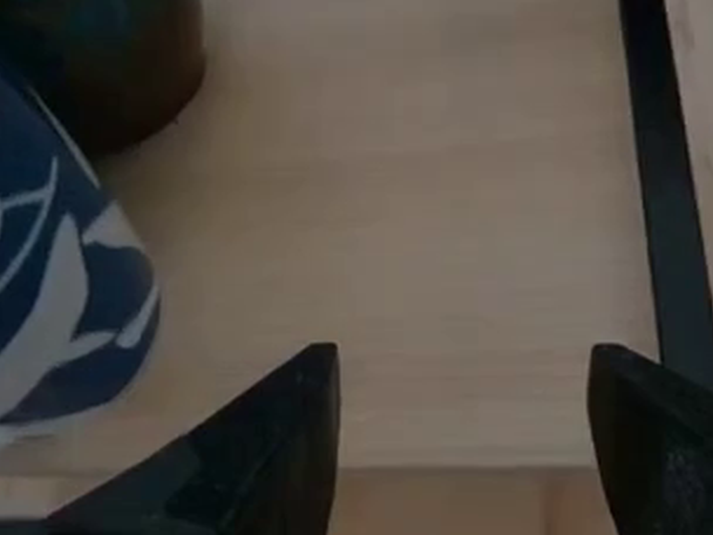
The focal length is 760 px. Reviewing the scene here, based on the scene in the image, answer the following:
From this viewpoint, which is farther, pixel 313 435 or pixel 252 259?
pixel 252 259

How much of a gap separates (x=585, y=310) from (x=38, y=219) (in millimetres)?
127

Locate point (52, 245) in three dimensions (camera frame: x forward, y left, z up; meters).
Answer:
(0.168, 0.065, 0.005)

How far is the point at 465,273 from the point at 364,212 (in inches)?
1.45

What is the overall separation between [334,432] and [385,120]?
15.0 cm

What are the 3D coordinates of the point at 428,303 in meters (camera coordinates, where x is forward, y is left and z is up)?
(0.199, -0.019, -0.009)

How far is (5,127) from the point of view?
0.15 metres

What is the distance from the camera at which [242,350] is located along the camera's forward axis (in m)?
0.21

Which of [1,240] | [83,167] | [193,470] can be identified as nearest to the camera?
[193,470]

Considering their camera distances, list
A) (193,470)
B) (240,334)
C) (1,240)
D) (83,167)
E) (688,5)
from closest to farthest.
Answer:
(193,470)
(1,240)
(83,167)
(240,334)
(688,5)

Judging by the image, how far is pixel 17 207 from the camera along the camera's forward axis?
157mm

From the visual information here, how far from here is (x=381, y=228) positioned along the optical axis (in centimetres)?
21.5

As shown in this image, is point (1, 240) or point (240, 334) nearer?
point (1, 240)

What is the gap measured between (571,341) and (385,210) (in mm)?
66

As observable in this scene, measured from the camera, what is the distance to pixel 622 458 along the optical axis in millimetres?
92

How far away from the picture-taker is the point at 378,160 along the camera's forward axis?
22.7cm

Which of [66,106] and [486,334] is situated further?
[66,106]

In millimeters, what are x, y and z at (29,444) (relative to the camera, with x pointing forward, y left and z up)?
(213, 89, -48)

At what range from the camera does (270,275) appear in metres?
0.22

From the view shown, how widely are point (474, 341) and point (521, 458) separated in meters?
0.03

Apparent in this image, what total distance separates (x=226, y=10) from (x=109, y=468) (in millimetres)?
166

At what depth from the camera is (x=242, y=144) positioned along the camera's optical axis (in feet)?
0.81

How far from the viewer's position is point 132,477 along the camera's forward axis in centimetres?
6.9
